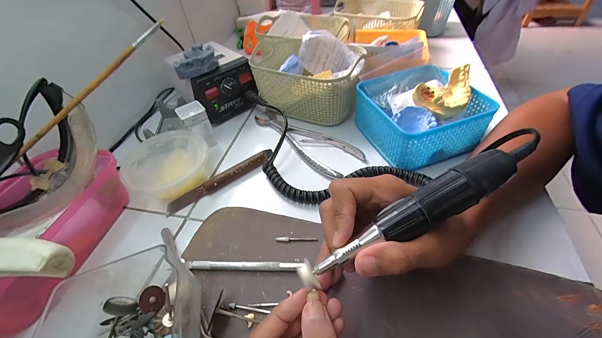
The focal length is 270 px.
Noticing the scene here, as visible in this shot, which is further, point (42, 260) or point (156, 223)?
point (156, 223)

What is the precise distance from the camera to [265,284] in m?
0.25

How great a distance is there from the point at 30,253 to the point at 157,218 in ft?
0.47

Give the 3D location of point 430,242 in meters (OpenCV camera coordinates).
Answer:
(0.089, 0.050, 0.183)

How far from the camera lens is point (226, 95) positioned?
1.382 ft

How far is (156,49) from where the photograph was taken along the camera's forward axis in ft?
1.68

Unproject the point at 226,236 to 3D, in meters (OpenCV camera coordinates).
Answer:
(-0.082, 0.074, 0.290)

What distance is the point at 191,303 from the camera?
227 millimetres

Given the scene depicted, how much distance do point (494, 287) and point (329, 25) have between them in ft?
1.68

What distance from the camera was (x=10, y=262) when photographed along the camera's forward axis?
177 mm

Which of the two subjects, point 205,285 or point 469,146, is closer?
point 205,285

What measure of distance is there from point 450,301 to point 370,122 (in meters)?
0.22

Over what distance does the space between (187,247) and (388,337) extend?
209 mm

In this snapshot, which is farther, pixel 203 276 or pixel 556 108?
pixel 556 108

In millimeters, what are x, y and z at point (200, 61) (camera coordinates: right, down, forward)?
(-143, -153, 380)

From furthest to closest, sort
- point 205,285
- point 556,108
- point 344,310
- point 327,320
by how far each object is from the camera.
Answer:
point 556,108 → point 205,285 → point 344,310 → point 327,320

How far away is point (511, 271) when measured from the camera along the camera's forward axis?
23.5 cm

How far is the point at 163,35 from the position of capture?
0.49 m

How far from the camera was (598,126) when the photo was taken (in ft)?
0.88

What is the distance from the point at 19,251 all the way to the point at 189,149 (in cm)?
19.9

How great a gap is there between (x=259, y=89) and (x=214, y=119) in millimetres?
88

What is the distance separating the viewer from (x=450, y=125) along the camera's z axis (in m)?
0.30

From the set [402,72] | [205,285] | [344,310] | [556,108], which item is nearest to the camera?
[344,310]
